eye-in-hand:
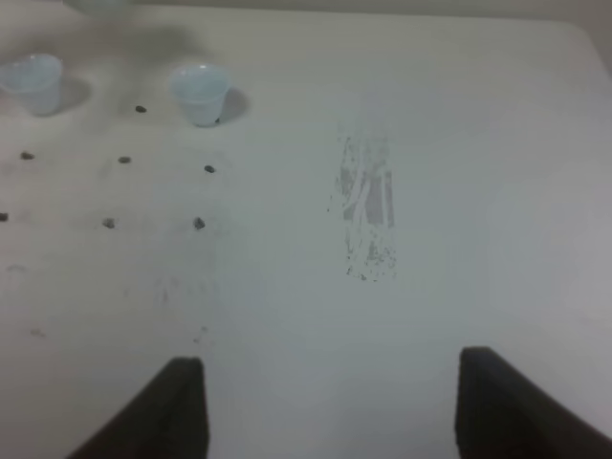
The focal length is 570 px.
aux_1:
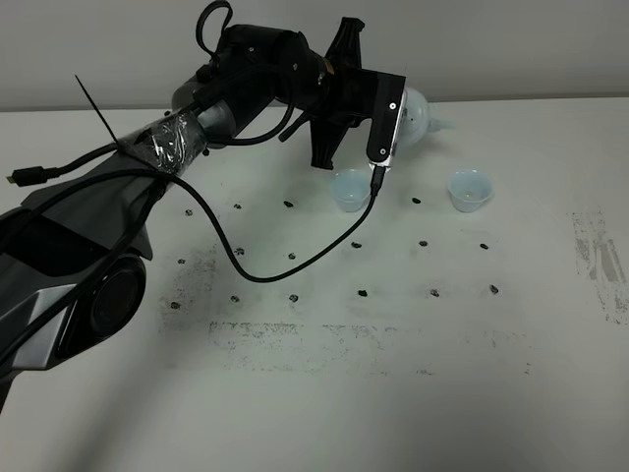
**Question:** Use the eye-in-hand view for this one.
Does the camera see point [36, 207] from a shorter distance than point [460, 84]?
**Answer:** yes

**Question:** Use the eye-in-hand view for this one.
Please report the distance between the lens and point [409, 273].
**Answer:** 44.9 centimeters

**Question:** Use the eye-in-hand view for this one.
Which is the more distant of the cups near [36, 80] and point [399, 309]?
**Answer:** the cups near [36, 80]

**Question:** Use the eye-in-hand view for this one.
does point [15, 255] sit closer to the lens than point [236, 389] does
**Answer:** no

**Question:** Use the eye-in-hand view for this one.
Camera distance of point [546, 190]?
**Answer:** 51.0 centimeters

